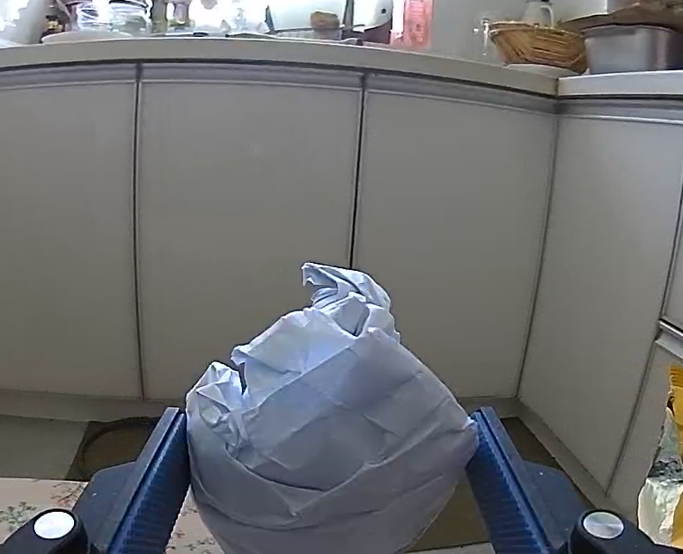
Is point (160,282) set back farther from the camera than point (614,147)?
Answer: Yes.
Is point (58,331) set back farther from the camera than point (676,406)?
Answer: Yes.
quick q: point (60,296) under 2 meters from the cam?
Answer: Yes.
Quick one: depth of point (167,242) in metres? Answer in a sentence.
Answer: From the lens, point (167,242) is about 0.939 meters away.
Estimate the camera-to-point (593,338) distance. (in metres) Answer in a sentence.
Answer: Along the camera's viewing axis, point (593,338) is 0.876 meters out.
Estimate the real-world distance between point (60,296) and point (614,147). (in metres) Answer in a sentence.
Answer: The 3D distance between point (60,296) and point (614,147) comes to 1.032 meters.
